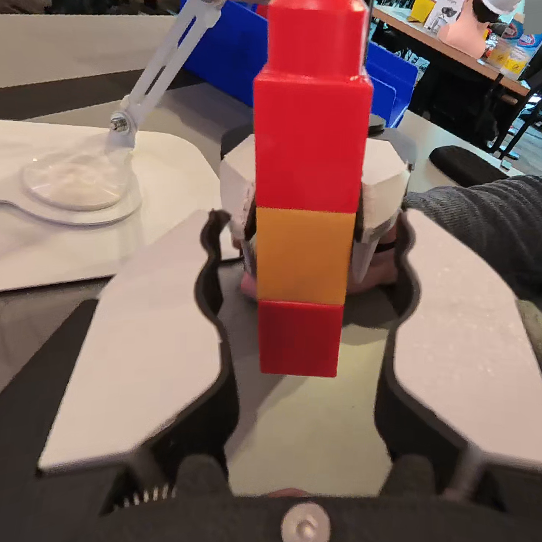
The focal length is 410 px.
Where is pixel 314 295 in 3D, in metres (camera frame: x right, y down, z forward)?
(0.016, 0.008, 0.142)

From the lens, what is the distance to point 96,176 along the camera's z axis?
296 mm

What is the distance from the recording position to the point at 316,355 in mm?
156

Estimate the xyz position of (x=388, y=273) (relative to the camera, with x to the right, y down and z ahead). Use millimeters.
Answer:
(94, 1, 313)

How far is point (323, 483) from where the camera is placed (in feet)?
0.673

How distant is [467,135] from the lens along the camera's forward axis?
211.3cm

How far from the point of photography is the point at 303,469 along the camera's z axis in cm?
20.7

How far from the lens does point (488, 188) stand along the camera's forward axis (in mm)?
365

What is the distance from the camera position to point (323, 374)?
0.161 m

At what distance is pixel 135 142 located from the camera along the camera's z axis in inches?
14.20

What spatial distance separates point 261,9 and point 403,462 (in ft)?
2.042

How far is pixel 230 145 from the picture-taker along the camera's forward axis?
0.191m

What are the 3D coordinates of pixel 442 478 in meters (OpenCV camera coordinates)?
(0.029, 0.034, 0.067)

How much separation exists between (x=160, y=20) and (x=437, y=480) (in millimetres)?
735
